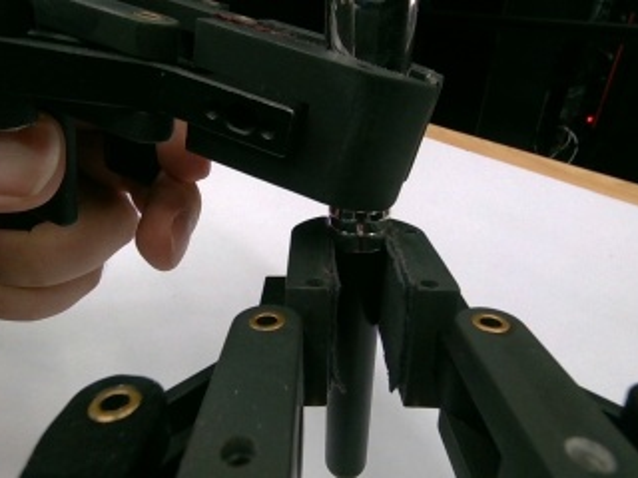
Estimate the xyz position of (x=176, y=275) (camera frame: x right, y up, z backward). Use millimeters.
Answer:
(-100, -26, -302)

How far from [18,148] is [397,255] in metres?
0.085

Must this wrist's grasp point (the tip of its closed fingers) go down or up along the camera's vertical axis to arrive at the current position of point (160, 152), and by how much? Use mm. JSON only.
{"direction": "up", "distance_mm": 33}

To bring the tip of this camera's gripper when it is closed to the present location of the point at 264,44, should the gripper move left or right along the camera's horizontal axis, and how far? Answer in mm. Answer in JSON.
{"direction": "left", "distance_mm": 18}

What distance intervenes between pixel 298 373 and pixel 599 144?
2.060m

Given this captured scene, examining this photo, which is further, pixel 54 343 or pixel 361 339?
pixel 54 343

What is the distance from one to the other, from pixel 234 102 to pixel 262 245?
0.837 feet

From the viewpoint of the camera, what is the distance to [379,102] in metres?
0.072

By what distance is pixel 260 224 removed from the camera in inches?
14.21

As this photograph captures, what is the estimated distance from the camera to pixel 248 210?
38.1 cm

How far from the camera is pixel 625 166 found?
5.177 feet

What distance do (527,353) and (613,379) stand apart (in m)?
0.200

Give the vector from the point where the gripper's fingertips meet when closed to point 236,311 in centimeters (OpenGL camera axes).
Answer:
(-5.9, -3.7, -15.7)

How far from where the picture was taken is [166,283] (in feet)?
0.968

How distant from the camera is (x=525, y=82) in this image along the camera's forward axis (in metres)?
1.360

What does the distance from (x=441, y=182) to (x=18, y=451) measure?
0.377 m

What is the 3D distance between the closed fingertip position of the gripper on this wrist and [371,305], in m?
0.015

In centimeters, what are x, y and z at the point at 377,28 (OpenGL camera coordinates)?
(1.0, 3.6, -7.4)

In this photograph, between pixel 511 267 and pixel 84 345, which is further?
pixel 511 267

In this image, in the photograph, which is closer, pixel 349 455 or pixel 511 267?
pixel 349 455

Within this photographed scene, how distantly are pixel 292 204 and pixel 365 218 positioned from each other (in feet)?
0.994

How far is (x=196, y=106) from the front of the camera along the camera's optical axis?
9.0 cm

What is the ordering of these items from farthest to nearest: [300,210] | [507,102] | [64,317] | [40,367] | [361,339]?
[507,102] → [300,210] → [64,317] → [40,367] → [361,339]

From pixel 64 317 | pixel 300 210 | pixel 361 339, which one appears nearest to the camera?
pixel 361 339

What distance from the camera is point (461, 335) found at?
0.070m

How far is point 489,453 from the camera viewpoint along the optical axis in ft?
0.220

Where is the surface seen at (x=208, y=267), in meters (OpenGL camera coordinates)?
(-0.079, -0.021, -0.309)
